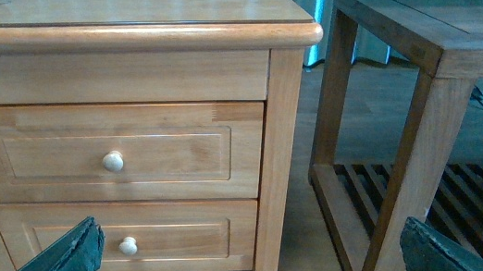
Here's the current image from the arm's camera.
**The drawer near (55,153): how far in front of the fingers, along the direction the hand points in cm? Digits only.**
31.6

**sideways offset the drawer near (55,153) vs gripper
Answer in cm. Digits only. Positive means right.**
-20.6

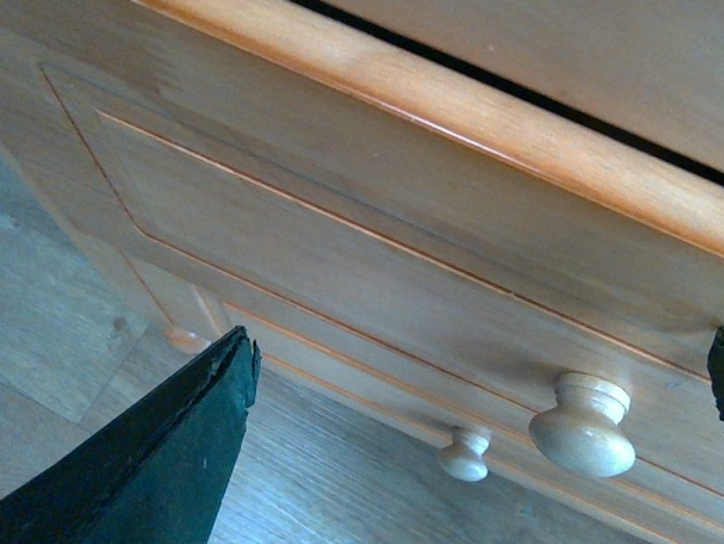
**The round knob: how far in front of the fingers, along the direction the hand points in cm? Digits only.**
0.6

**sideways offset the round knob vs gripper
Answer in cm. Digits only. Count right as positive.**
+2.6

